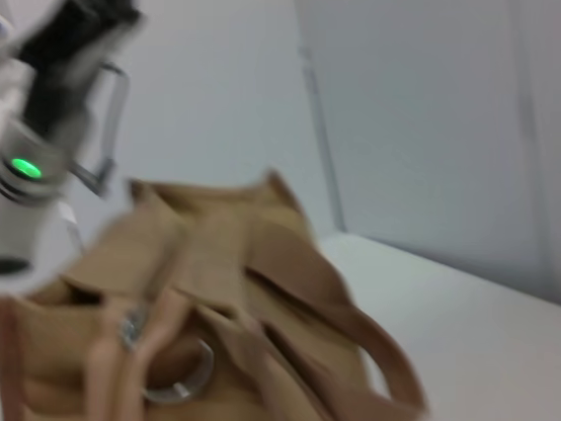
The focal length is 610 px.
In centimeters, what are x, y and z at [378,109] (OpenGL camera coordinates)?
(14.4, 14.9, -90.0)

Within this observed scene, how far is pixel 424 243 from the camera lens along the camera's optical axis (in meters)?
0.913

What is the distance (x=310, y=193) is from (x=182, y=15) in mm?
353

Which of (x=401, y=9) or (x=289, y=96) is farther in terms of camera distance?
(x=289, y=96)

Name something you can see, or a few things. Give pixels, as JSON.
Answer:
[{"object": "bag", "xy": [223, 299]}]

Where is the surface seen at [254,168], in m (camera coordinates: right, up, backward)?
(-0.042, 0.068, -0.998)

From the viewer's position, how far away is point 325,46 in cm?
95.9

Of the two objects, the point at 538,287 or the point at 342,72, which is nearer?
the point at 538,287

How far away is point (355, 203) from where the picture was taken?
1.043 meters

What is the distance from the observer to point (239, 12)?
94.6cm

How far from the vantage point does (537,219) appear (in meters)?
0.709

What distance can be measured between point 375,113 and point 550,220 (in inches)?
12.41

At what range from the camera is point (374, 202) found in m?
0.992

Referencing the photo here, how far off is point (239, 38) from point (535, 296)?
0.566 meters

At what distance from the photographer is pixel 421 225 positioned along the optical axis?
2.970ft

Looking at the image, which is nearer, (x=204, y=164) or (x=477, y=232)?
(x=477, y=232)

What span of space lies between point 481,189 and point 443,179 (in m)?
0.068

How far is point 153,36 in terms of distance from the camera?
894mm
